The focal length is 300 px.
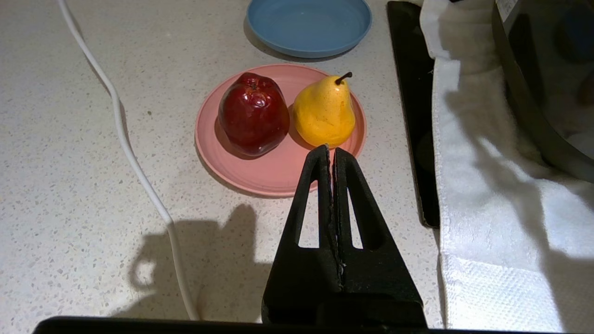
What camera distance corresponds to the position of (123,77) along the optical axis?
1.376 feet

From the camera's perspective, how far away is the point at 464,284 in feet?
0.929

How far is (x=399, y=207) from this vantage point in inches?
13.00

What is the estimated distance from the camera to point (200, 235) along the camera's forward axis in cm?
30.3

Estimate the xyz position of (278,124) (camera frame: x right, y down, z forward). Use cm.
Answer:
(-2.0, -4.7, 30.7)

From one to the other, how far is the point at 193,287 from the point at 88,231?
126 mm

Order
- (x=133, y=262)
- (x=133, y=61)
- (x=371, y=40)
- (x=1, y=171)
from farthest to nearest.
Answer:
(x=371, y=40), (x=133, y=61), (x=1, y=171), (x=133, y=262)

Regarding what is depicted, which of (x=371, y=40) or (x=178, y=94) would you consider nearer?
(x=178, y=94)

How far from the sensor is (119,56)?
0.443m

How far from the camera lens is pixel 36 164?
33.9cm

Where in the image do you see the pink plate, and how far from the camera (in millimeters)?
(274,176), 337 millimeters

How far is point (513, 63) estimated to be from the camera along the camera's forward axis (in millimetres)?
348

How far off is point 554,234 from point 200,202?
368 millimetres

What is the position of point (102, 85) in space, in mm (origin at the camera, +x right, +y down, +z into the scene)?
(-268, -118, 409)

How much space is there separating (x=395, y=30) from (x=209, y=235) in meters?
0.441

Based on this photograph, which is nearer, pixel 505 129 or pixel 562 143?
pixel 562 143

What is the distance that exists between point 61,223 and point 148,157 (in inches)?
4.20

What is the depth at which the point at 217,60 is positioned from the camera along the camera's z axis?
0.447 metres
